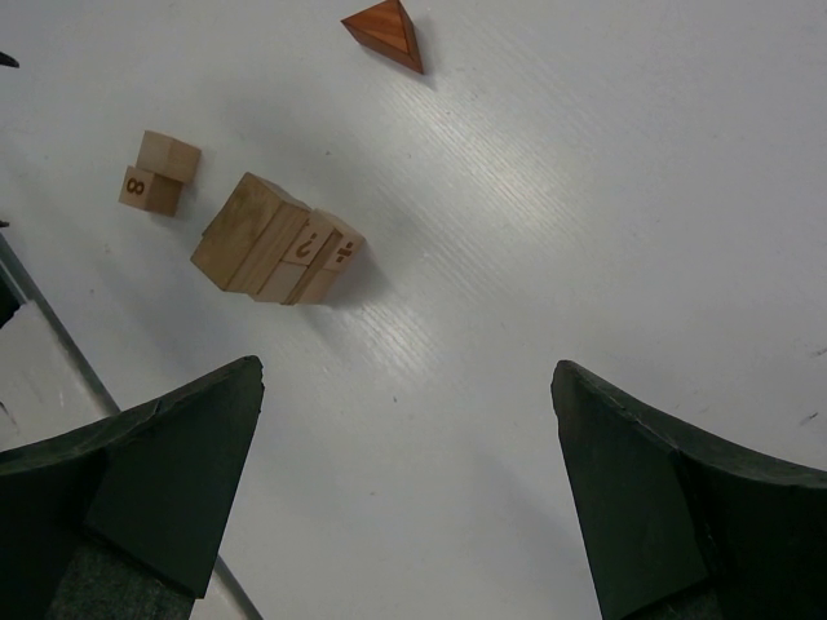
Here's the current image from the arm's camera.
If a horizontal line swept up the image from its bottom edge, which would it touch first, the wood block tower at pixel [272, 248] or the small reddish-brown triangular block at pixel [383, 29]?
the wood block tower
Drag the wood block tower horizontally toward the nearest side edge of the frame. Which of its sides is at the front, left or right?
left
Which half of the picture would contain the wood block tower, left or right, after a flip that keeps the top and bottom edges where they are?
right
